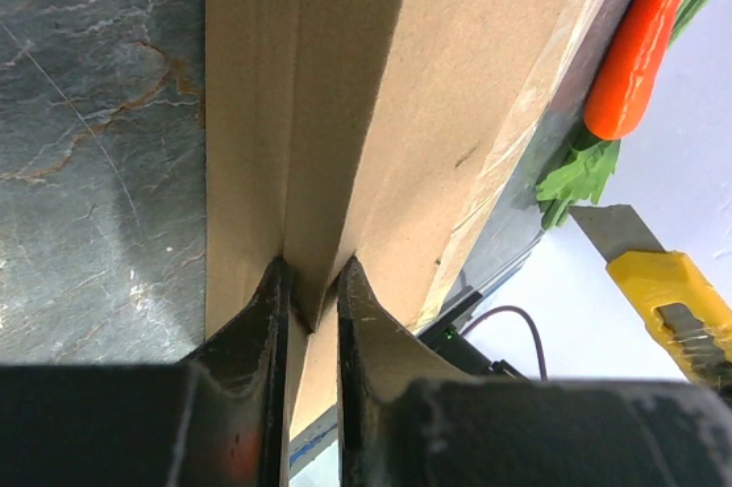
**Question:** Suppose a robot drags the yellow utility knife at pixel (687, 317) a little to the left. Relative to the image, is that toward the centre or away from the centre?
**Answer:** Toward the centre

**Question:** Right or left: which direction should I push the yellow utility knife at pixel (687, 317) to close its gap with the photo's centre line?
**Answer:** Left

